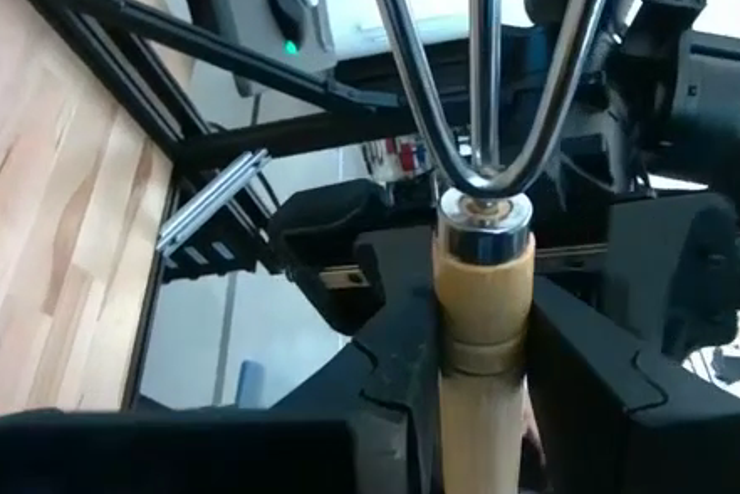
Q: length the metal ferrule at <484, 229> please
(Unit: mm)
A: 15 millimetres.
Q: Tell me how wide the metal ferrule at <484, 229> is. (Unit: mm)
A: 10 millimetres.
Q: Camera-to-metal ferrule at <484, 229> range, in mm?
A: 87 millimetres.
